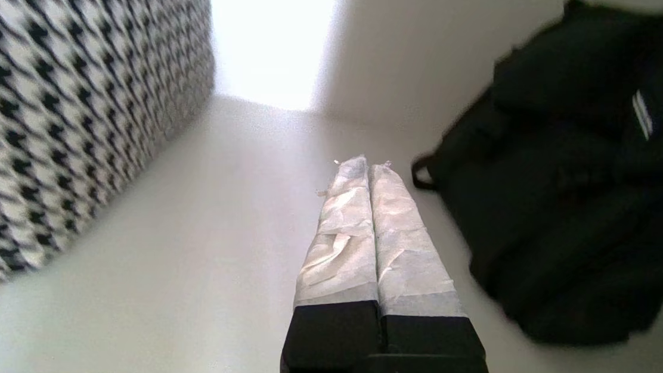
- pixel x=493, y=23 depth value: 59 cm
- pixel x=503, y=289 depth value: 42 cm
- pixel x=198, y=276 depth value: 33 cm
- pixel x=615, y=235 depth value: 37 cm
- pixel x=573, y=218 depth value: 40 cm
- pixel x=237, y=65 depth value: 59 cm
